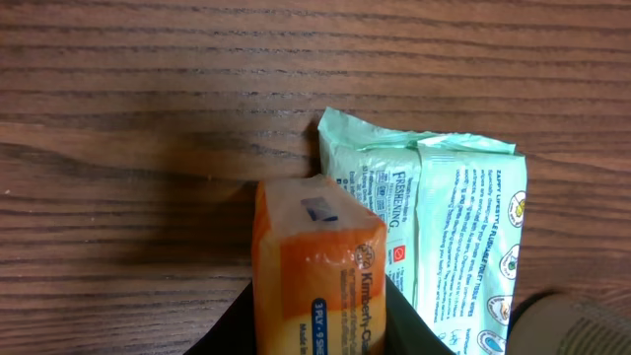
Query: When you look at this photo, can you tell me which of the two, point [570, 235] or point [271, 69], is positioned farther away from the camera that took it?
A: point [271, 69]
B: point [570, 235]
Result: B: point [570, 235]
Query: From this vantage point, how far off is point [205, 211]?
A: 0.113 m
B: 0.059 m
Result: A: 0.113 m
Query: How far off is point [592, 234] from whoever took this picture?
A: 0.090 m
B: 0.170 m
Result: B: 0.170 m
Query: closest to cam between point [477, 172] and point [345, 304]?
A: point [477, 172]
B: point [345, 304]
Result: B: point [345, 304]
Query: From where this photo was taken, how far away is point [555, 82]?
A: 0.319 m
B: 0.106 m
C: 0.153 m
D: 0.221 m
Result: C: 0.153 m
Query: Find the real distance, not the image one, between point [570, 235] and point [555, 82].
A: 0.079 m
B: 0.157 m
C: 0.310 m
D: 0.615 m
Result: A: 0.079 m
